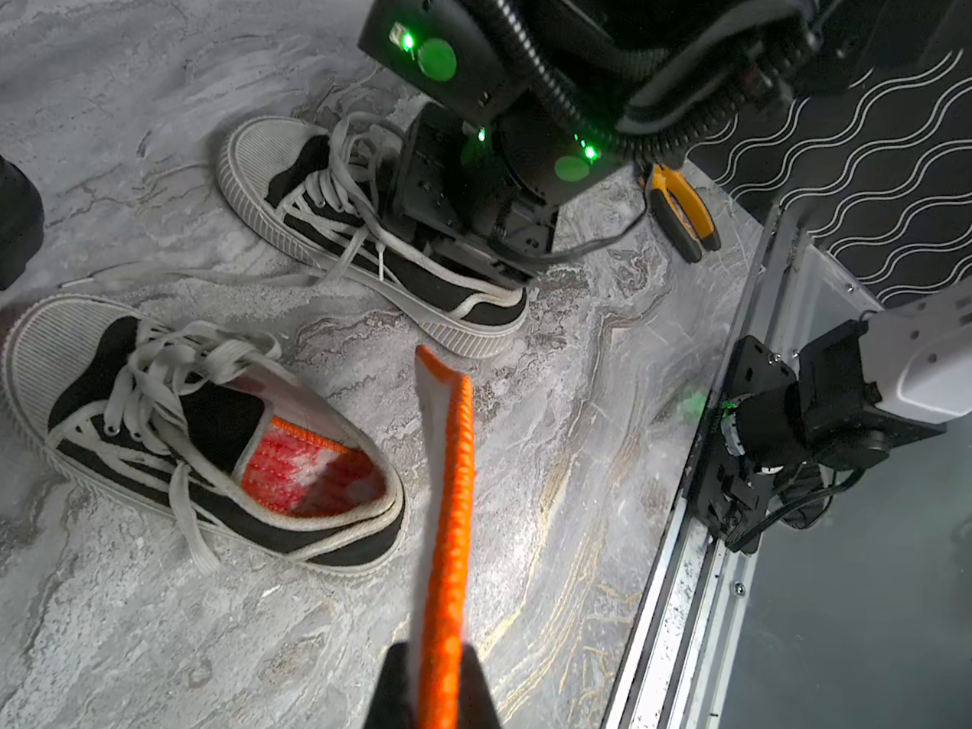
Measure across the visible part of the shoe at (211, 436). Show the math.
Physical size ≈ 23.1 cm
Edges: (26, 312), (388, 555)
Size in pixels = √((388 − 26)² + (555 − 312)²) = 436 px
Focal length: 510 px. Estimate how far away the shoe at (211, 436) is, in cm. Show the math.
Depth = focal length × physical size / size in pixels = 510 × 23.1 / 436 = 27.0 cm
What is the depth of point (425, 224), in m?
0.339
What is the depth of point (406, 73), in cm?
21.1
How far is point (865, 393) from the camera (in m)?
0.354
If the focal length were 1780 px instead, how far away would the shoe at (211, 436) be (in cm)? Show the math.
Depth = focal length × physical size / size in pixels = 1780 × 23.1 / 436 = 94.3 cm
